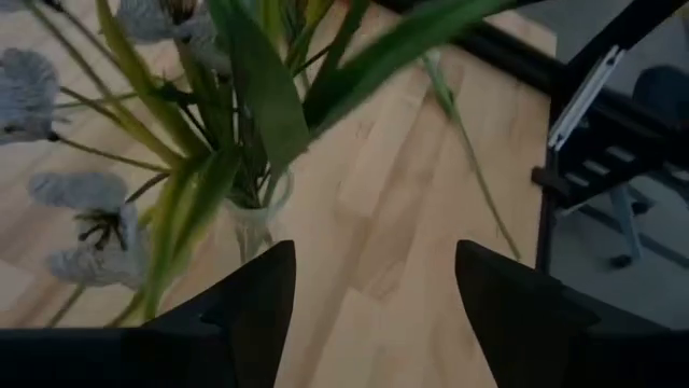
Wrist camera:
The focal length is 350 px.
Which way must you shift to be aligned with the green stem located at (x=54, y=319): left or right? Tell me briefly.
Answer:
I'm going with left.
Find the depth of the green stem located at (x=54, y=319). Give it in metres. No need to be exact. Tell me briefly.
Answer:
0.26 m, roughly.
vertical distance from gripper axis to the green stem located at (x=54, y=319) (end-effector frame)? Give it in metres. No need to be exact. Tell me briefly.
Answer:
0.12 m down relative to the gripper axis.
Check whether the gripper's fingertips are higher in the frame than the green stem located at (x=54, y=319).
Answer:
Yes.
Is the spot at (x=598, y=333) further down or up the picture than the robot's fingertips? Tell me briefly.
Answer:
The spot at (x=598, y=333) is further down in the picture.
